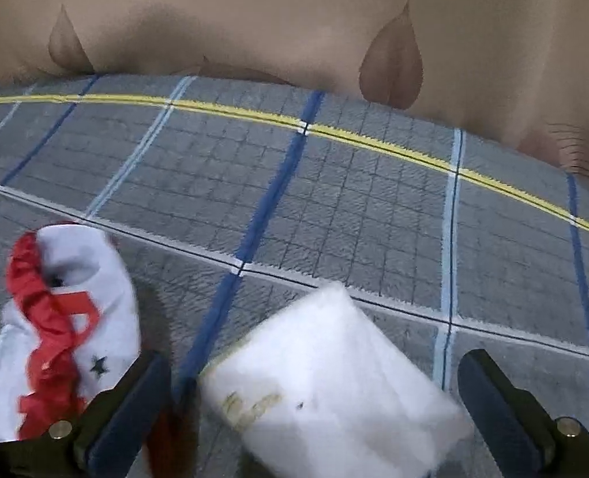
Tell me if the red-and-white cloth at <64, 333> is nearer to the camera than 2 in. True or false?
False

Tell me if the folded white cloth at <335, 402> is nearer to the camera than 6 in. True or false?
True

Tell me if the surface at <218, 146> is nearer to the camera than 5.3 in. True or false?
False

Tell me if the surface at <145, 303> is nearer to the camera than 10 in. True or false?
True

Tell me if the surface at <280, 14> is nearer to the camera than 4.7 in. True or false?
False

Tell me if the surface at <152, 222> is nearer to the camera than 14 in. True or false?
True

